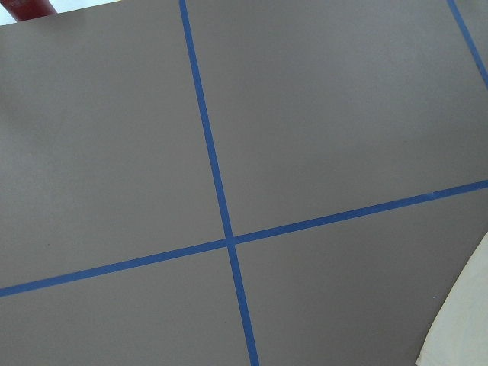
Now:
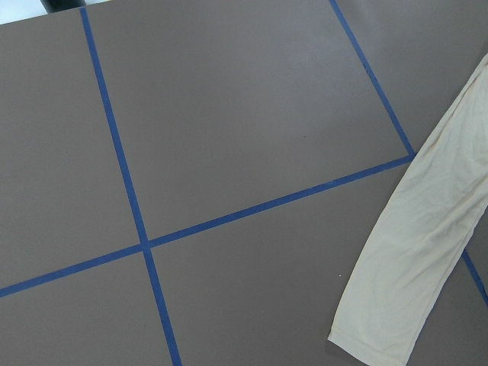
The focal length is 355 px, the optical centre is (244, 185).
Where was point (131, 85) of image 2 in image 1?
[224, 73]
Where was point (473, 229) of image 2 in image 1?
out of view
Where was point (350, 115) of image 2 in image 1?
[458, 121]
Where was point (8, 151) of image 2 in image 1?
[102, 132]
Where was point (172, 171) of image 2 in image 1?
[261, 167]
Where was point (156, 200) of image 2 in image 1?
[243, 195]
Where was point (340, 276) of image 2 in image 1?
[434, 297]
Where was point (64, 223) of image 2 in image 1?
[152, 209]
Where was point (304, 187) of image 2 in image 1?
[401, 196]
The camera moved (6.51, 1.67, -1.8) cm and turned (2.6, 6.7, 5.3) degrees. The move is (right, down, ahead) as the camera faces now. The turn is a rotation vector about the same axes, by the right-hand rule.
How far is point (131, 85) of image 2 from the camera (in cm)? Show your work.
Same point in image 1: (224, 73)
Lens distortion: small
Corrected for the turn = (224, 73) rotated by (-2.6, -6.7, -5.3) degrees = (173, 93)
Shift in x = 173 - 131 = 42 px
Pixels from centre = 173 - 244 = -71 px
Depth = (focal length * move right - pixels from centre * move ahead) / shift = (355 * 6.51 - (-71) * (-1.8)) / 42 = (2311.05 - 127.8) / 42 = 2183.25 / 42 = 52.0 cm
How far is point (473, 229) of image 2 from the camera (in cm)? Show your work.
Same point in image 1: out of view, so can't triangulate
Estimated depth: about 49.1 cm
